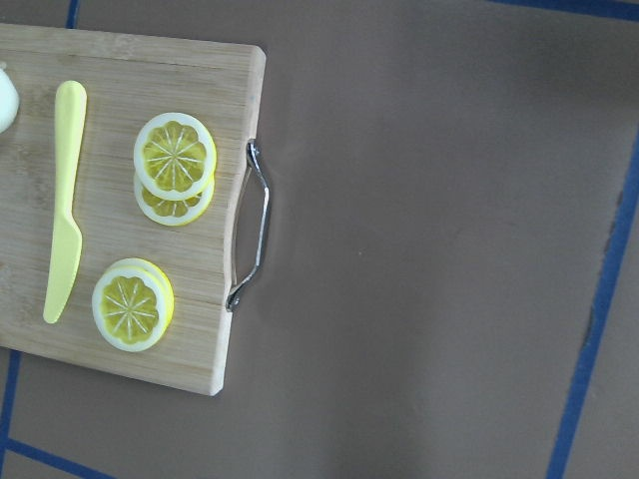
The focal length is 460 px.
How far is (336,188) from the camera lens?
0.314 metres

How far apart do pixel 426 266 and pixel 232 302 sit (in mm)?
136

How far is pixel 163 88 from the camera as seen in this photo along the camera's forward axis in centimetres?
31.9

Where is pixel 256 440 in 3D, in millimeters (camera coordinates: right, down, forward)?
(-46, 146, 332)

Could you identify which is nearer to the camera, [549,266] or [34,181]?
[549,266]

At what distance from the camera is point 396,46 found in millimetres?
303

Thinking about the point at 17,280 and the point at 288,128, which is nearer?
the point at 288,128

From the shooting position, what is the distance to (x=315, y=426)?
12.73 inches

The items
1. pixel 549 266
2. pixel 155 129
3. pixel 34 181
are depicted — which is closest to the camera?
pixel 549 266

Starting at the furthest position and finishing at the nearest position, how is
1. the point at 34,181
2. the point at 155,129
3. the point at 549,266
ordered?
the point at 34,181 > the point at 155,129 > the point at 549,266

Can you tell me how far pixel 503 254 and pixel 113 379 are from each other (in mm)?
297

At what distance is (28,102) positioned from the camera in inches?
13.32

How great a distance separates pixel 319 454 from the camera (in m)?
0.324

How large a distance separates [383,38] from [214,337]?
234 mm

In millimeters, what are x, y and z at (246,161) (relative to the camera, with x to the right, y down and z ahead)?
(-51, -53, 317)

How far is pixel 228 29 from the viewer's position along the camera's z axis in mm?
324

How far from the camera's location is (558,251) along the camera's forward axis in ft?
0.950

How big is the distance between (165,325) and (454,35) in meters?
0.274

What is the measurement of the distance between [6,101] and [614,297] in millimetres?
429

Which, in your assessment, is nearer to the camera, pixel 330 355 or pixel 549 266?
pixel 549 266

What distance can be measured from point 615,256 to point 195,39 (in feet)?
1.031

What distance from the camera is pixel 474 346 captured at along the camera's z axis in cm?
30.1

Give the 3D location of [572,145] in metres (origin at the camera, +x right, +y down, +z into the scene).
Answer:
(0.156, -0.058, 0.286)
